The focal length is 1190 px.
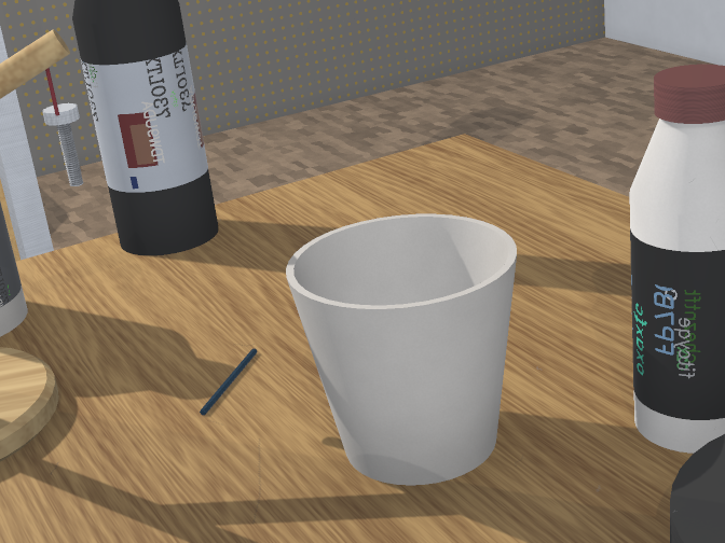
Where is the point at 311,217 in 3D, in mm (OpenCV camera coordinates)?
(-31, -33, 730)

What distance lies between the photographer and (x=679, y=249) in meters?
0.421

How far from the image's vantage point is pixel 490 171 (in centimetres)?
76.8

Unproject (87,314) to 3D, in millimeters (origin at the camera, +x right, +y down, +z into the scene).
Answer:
(-146, 23, 635)

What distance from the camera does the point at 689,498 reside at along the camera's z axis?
38.9 centimetres

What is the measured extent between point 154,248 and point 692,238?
1.209 feet

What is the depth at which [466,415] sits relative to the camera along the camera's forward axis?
17.46 inches

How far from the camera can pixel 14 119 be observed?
2102mm

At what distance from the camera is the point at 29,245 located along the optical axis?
2.186 m

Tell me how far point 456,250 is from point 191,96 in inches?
10.26

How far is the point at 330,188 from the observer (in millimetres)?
774

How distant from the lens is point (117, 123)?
66.9cm

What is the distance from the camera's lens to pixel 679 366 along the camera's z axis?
1.444ft

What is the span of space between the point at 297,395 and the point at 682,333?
0.178 metres

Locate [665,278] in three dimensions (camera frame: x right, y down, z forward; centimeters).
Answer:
(11.0, 0.3, 42.9)
